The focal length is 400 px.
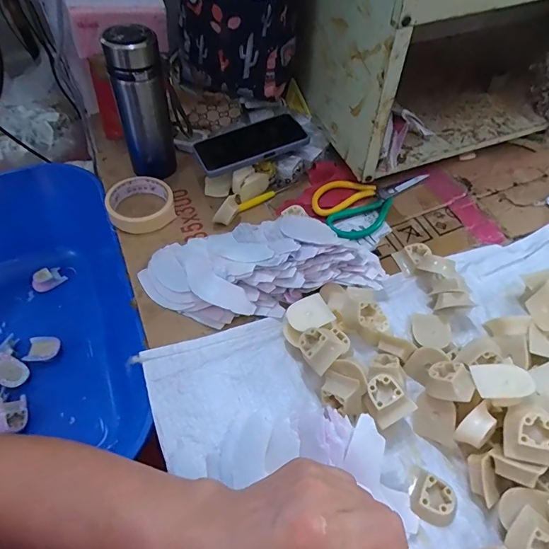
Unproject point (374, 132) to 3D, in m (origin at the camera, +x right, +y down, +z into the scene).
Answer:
(0.128, -0.181, 0.508)

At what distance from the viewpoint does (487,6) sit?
0.419 metres

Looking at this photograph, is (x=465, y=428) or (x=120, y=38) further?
(x=120, y=38)

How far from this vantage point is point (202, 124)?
66.6 cm

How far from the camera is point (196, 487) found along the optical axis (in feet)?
0.827

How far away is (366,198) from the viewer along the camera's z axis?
59.6 centimetres

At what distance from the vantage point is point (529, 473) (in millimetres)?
350

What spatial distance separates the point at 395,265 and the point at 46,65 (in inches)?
46.02

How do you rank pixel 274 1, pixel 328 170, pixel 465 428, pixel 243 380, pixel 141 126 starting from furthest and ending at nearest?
pixel 328 170 → pixel 141 126 → pixel 274 1 → pixel 243 380 → pixel 465 428

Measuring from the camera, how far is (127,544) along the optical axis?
22.7 cm

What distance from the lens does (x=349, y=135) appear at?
0.568m

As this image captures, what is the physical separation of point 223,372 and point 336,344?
13.2cm

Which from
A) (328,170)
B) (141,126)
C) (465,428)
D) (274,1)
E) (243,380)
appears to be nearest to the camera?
(465,428)

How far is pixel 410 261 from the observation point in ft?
1.699

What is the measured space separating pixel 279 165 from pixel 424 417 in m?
0.393

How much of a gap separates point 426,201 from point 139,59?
1.430 feet

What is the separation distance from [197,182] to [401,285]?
1.125 feet

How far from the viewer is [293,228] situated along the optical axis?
0.526 metres

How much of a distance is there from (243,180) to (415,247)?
0.261 metres

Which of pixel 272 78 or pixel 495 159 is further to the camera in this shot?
pixel 495 159

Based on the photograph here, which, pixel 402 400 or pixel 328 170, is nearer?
pixel 402 400

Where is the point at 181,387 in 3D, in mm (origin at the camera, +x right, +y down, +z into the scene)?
(-101, 123, 433)

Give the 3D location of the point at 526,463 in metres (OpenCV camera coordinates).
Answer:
(0.224, 0.168, 0.354)
